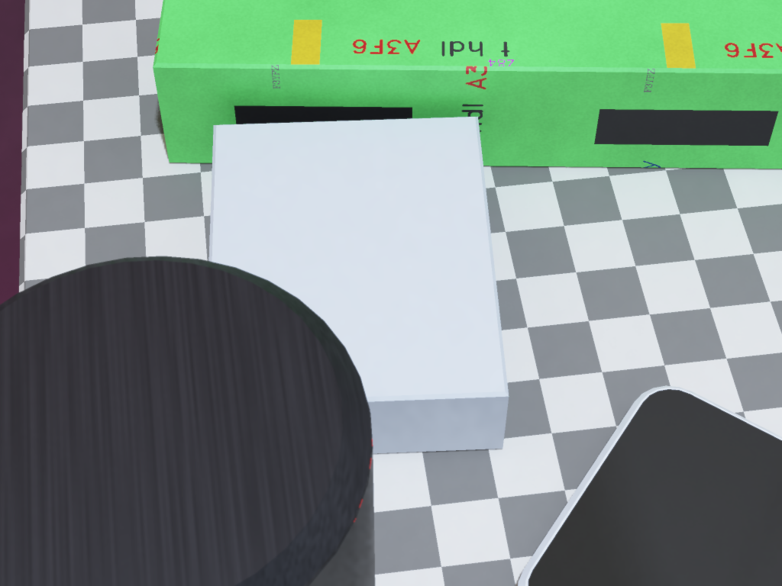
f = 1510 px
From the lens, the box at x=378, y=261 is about 35.2 cm away.
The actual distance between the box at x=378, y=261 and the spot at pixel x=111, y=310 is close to 13.7 cm.
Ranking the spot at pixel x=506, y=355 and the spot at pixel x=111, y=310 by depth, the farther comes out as the spot at pixel x=506, y=355.
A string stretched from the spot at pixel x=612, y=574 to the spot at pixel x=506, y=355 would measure 6.6 cm.
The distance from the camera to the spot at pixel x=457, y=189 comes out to 36.5 cm.
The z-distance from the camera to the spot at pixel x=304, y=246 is 35.5 cm.
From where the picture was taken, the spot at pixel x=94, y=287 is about 22.4 cm away.
